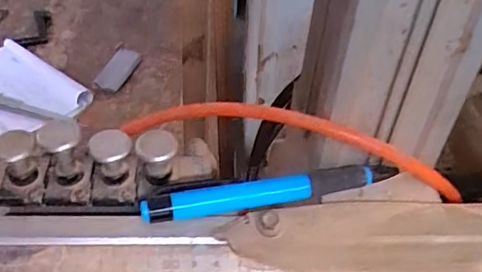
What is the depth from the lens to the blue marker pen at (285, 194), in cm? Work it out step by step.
Edges: (139, 212), (398, 170)
True size across the line of sight ≈ 12.5 cm
Size in pixels = √((398 − 139)² + (212 − 170)²) = 262 px
Focal length ≈ 500 px
Distance = focal length × true size ÷ size in pixels = 500 × 12.5 ÷ 262 = 23.9 cm
